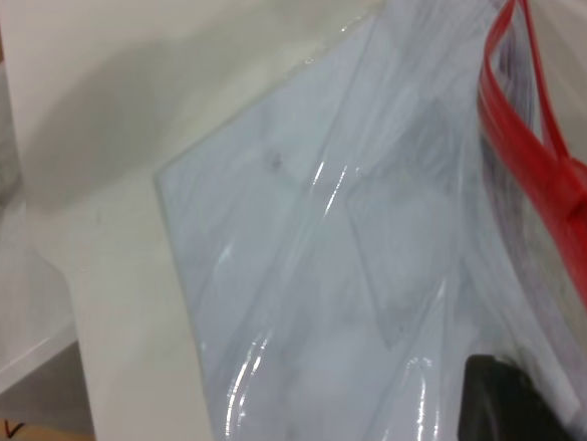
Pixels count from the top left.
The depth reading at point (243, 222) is 35.2 centimeters.
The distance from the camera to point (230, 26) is 40.9 centimeters.
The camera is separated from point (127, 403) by 32.7 centimeters.
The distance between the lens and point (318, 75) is 35.6 centimeters.
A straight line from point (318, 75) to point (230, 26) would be 9.0 centimeters long.
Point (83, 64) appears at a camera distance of 48.9 centimeters.
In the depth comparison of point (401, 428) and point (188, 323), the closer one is point (401, 428).
